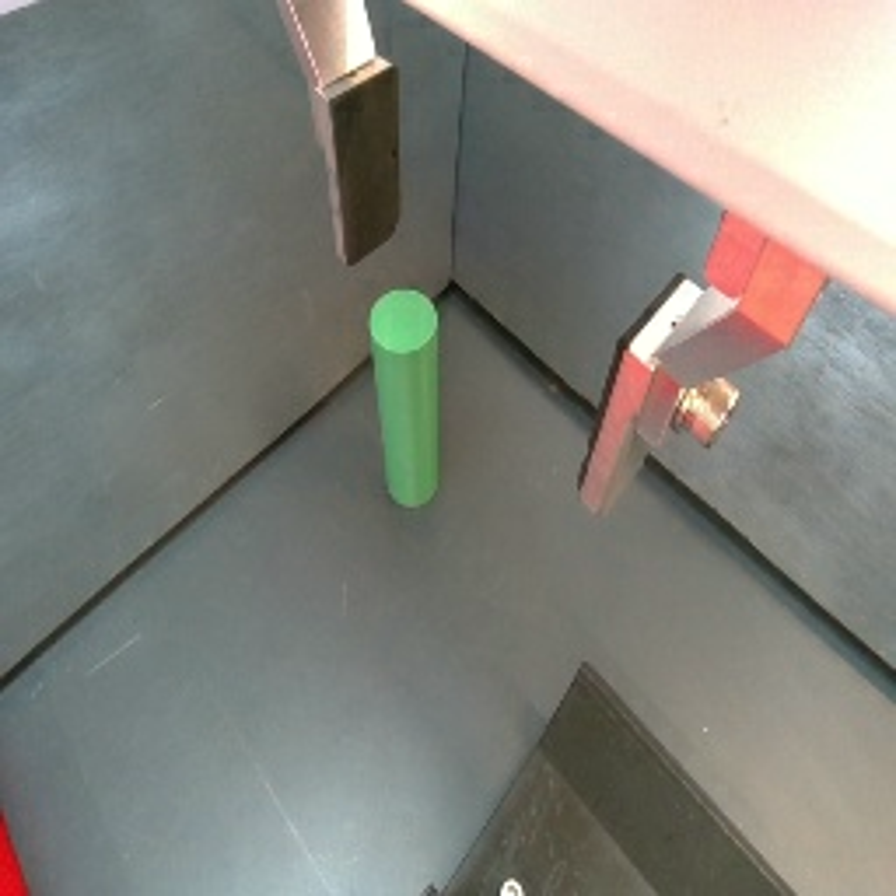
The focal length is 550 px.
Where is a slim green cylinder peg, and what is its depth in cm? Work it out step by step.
Location: (404, 323)
Opposite edges: (379, 399), (435, 399)
Apparent span = 435 - 379 = 56 px
Actual span ~ 2.8 cm
Distance from the camera = focal length * actual span / apparent span = 550 * 2.8 / 56 = 27.5 cm
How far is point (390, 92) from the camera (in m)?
0.109
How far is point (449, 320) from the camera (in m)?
0.403
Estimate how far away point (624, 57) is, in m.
0.071
